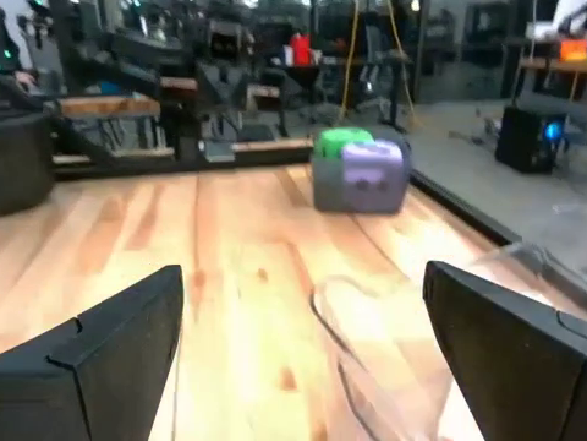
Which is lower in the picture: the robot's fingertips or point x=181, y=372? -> Point x=181, y=372.
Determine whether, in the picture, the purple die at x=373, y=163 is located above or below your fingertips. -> Above.
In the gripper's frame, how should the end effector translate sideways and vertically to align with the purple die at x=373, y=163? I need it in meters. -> Right 0.119 m; down 0.064 m.
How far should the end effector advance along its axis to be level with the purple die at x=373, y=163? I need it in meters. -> ~0.424 m.
